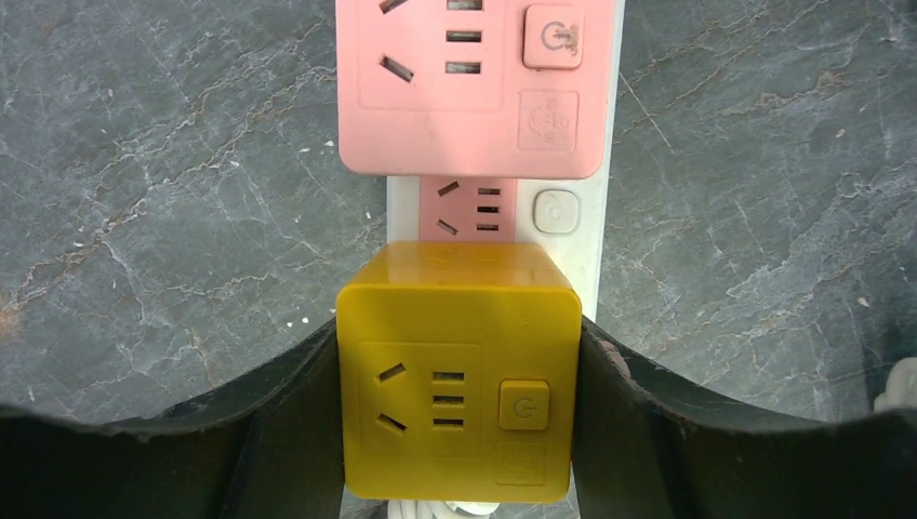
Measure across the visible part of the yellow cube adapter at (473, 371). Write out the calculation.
True size ~ 5.7 cm
Edges: (340, 369), (575, 374)
Size in the image = sqrt((575 - 340)**2 + (374 - 369)**2) = 235 px
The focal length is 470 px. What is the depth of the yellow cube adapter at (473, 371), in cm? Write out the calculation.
Depth = focal length * true size / size in the image = 470 * 5.7 / 235 = 11.4 cm
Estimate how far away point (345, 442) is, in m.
0.119
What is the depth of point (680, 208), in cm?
19.4
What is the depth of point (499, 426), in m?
0.117
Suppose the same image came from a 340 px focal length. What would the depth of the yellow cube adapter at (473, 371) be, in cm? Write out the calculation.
Depth = focal length * true size / size in the image = 340 * 5.7 / 235 = 8.2 cm
